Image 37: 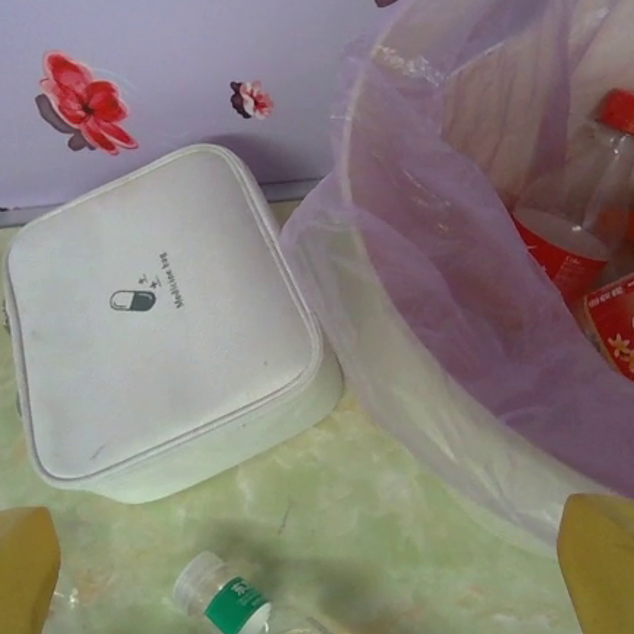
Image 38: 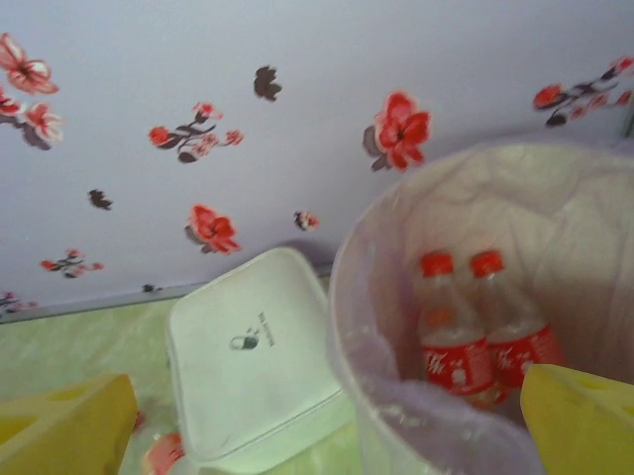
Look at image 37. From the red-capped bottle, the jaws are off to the left as seen in the photo.
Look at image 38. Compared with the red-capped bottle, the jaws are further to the left in the image.
